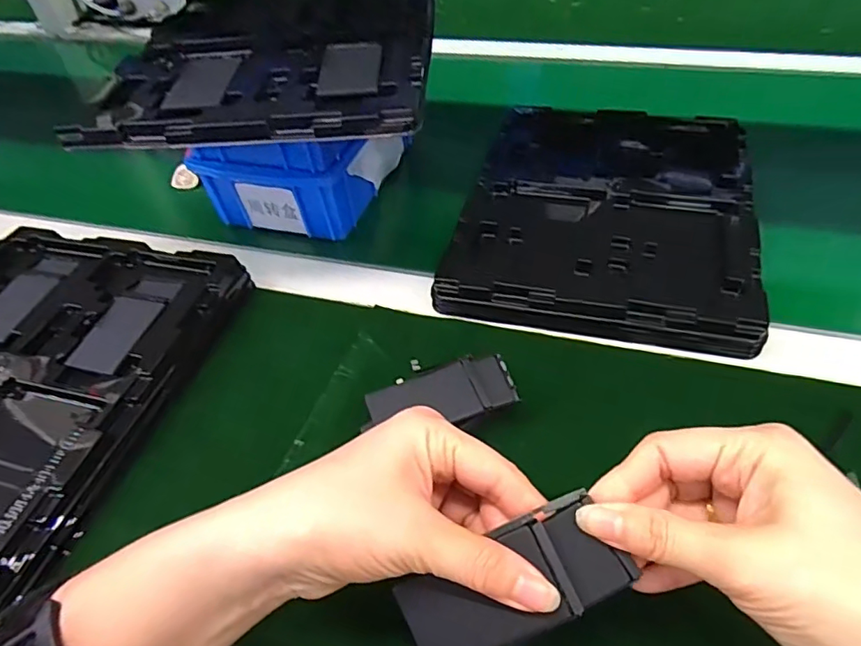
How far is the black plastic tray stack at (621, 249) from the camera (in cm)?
42.4
